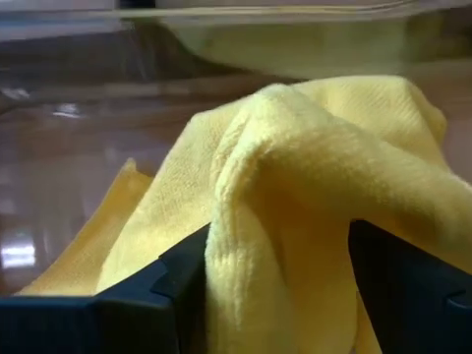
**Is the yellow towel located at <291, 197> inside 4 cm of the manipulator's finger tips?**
Yes.

